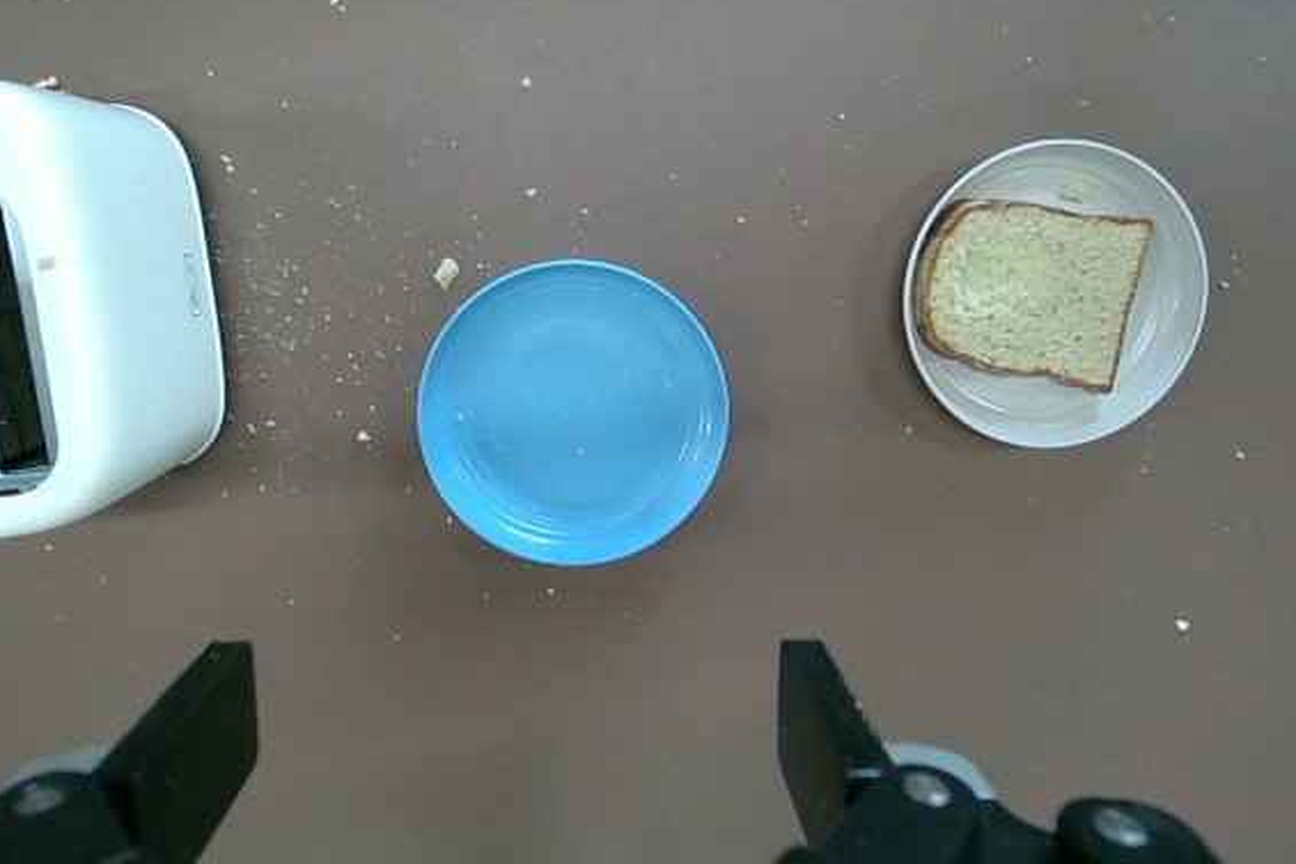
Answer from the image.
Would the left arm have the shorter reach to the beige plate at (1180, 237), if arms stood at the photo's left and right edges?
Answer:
No.
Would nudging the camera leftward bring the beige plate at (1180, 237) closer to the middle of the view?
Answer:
No.
